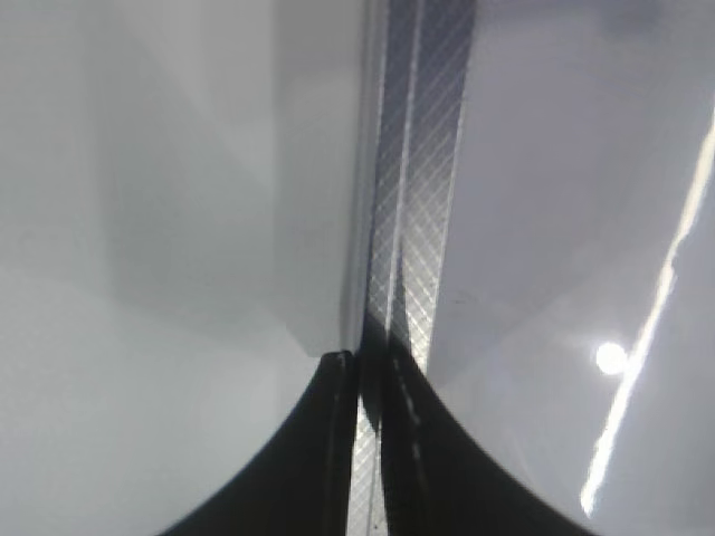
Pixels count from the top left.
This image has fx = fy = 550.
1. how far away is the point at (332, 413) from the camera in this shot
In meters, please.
0.090 m
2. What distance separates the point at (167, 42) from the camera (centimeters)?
10.5 cm
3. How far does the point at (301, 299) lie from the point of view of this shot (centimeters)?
13.5 cm
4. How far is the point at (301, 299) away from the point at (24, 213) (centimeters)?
6.2 cm
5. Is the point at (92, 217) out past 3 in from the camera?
yes
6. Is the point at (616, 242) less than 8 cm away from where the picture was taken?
no
